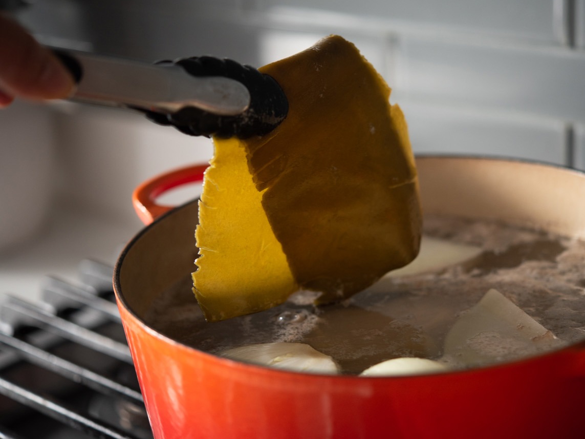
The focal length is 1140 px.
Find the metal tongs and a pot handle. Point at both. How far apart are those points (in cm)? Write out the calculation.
Metal tongs: at (182, 92), depth ~ 48.9 cm
Pot handle: at (161, 187), depth ~ 66.1 cm
Offset across the image ~ 5.2 cm
Depth offset = 66.1 - 48.9 = 17.2 cm
Total distance = sqrt(offset across the image**2 + depth offset**2) = sqrt(5.2**2 + 17.2**2) = 18.0 cm
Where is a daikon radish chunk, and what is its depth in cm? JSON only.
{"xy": [284, 357], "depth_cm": 52.3}
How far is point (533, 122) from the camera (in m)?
0.76
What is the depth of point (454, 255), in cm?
63.9
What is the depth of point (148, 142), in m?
0.94
